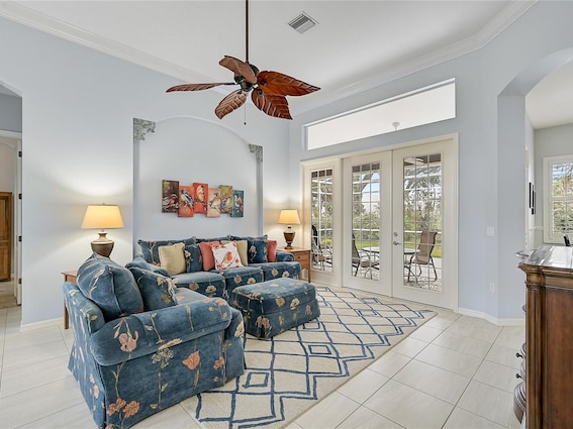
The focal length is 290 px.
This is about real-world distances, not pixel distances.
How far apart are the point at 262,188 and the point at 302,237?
4.30ft

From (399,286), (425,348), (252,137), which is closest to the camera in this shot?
(425,348)

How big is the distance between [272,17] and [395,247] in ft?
11.5

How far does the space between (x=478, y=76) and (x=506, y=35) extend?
50cm

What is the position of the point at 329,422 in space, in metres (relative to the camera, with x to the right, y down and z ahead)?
(0.27, 1.28, 1.79)

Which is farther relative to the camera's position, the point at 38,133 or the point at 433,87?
the point at 433,87

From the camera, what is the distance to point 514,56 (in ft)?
10.3

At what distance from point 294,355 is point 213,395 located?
834 mm

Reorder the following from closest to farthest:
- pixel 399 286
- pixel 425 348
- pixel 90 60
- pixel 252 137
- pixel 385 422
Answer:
pixel 385 422
pixel 425 348
pixel 90 60
pixel 399 286
pixel 252 137

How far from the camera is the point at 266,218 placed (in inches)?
221

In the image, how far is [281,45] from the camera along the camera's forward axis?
375 cm

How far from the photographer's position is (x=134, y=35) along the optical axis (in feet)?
11.7

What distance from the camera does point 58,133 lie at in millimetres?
3377

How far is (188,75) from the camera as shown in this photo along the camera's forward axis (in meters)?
4.47

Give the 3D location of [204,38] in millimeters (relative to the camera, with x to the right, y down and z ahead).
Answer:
(-1028, -2201, 3623)

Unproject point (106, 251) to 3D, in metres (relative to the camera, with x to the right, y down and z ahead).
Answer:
(-2.14, 0.45, 3.42)

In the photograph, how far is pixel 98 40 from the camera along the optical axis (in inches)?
141

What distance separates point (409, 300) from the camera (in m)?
4.35

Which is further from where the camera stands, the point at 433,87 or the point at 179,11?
the point at 433,87

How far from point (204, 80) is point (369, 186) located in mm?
3185

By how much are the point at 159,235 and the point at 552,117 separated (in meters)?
7.25

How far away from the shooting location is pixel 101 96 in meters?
3.70

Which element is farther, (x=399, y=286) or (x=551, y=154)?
(x=551, y=154)
